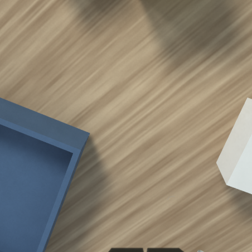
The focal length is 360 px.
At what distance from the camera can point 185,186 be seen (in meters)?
0.21

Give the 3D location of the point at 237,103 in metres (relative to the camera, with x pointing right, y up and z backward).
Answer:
(0.060, 0.012, -0.199)

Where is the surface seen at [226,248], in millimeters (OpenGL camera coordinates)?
(61, -75, -224)

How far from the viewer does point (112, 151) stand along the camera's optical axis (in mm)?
211

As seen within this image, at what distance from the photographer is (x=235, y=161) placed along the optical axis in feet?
0.59

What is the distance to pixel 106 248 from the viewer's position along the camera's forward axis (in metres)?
0.23

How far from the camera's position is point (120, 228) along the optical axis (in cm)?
22.5

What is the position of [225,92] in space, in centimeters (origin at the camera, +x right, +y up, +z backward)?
(5.3, 1.8, -19.7)

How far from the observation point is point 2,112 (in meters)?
0.19

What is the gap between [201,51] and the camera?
192 millimetres

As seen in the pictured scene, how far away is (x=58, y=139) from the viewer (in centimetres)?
18.2

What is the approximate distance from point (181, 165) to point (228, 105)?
0.141ft

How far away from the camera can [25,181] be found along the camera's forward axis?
217mm

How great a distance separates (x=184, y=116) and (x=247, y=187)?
0.05 metres
